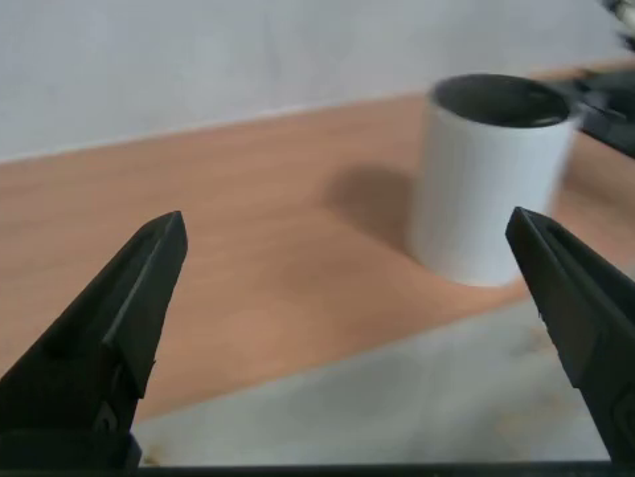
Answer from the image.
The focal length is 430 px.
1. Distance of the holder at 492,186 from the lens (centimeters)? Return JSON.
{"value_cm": 41.8}
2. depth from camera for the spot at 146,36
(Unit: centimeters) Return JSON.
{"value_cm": 73.3}
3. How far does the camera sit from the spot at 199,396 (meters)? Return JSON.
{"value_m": 0.402}
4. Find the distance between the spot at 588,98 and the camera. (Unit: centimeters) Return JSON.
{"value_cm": 94.3}
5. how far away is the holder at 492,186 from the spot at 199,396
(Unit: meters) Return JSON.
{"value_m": 0.346}
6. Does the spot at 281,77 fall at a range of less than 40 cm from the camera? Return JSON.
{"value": false}
